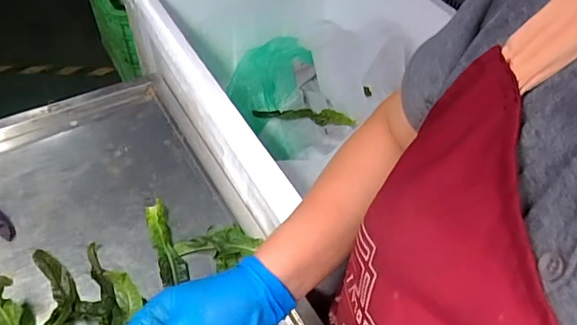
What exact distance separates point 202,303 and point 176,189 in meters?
0.28

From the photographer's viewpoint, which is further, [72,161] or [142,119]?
[142,119]

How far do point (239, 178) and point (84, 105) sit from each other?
279 millimetres

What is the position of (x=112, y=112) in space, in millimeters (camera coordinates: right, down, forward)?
(-256, -72, 678)

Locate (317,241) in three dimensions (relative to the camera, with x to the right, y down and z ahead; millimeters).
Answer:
(23, 62, 367)

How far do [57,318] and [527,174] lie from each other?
0.45m

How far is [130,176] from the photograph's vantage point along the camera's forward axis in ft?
1.97

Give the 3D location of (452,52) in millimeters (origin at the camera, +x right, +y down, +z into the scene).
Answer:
(99, -66, 281)

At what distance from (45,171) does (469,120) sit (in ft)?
1.76

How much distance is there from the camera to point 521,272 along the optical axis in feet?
0.64

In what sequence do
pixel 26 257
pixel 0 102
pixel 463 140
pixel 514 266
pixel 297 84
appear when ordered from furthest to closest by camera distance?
pixel 0 102 > pixel 297 84 > pixel 26 257 > pixel 463 140 > pixel 514 266

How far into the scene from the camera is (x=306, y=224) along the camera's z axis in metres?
0.37

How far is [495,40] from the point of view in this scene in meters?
0.25

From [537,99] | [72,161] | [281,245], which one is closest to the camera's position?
[537,99]

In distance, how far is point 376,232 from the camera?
11.65 inches

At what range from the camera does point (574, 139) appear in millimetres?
199

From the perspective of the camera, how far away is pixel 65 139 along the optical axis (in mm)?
636

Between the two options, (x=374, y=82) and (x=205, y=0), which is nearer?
(x=374, y=82)

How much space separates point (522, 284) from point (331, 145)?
52.7 centimetres

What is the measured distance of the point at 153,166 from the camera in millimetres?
614

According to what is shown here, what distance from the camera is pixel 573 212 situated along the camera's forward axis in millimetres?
184

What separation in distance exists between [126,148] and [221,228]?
0.18 m

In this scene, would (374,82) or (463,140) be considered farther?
(374,82)
